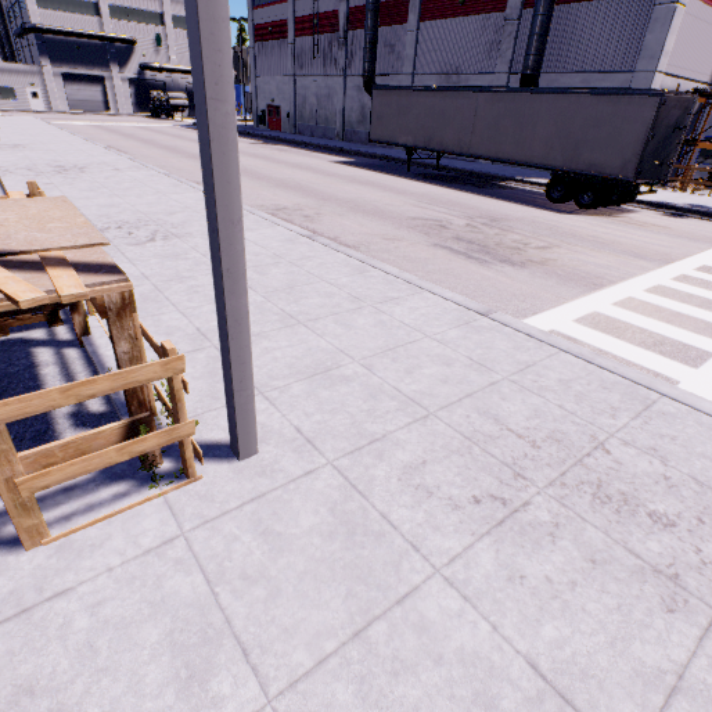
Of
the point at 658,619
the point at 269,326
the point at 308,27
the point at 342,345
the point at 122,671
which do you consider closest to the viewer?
the point at 122,671

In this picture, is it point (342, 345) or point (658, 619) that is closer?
point (658, 619)

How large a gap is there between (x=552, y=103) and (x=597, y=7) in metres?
9.64

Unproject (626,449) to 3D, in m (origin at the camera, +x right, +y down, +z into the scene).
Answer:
(2.55, 0.88, 4.18)

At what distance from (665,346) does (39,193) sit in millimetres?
10186

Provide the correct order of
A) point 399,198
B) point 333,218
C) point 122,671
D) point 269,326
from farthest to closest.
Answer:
1. point 399,198
2. point 333,218
3. point 269,326
4. point 122,671

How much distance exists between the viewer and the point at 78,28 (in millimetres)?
56229

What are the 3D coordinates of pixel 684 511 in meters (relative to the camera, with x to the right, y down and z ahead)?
(2.63, 1.24, 3.54)

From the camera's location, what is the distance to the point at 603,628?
2.69 m

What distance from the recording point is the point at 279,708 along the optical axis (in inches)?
88.5

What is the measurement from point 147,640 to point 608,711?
2.50m

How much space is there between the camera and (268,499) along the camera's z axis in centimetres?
342

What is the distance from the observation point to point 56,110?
2287 inches

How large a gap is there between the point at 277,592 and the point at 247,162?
24571mm

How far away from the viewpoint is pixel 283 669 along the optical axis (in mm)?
2403

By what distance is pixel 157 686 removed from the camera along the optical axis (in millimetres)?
2303

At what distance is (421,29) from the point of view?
29.7 meters

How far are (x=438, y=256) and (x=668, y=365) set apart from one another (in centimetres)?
533

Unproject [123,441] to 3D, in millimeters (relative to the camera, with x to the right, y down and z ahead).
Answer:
(-1739, 638, 3332)

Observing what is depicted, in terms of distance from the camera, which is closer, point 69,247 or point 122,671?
point 122,671

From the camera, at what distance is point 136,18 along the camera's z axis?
5944 centimetres

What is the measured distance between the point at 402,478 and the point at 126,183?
50.2 ft

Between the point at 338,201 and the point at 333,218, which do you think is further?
the point at 338,201
